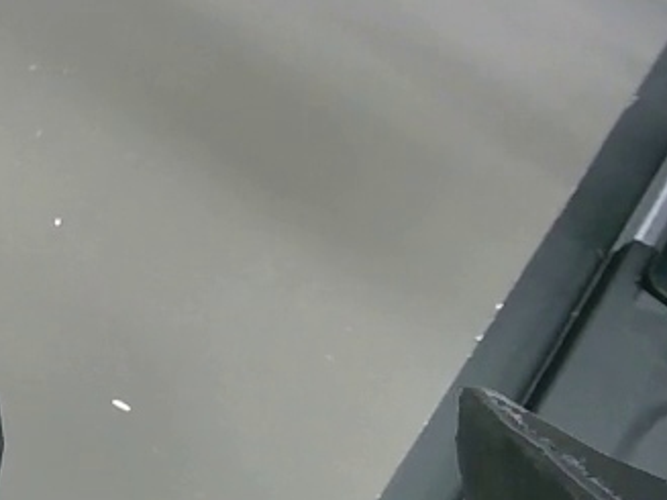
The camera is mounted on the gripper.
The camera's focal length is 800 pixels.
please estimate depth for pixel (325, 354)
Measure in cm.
The camera is 37.5 centimeters from pixel (325, 354).
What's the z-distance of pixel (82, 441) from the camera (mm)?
About 332 millimeters.
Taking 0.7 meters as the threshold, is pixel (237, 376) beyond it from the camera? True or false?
false
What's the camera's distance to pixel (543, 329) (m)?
It's about 0.420 meters away.
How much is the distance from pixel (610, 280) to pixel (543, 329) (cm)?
My estimate is 4.4 centimeters.
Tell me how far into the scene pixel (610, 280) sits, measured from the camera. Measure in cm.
Roughly 43.0 centimeters.
